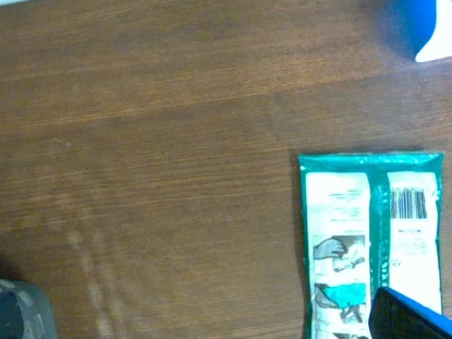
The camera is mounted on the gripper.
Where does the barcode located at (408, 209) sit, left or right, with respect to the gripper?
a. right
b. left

a.

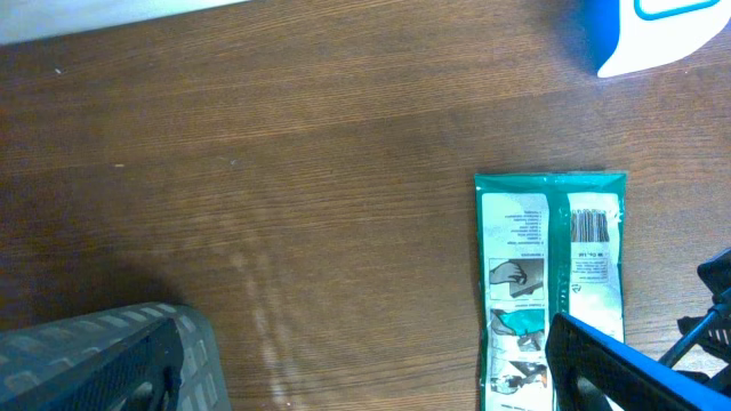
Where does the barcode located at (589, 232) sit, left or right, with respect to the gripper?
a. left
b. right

b.

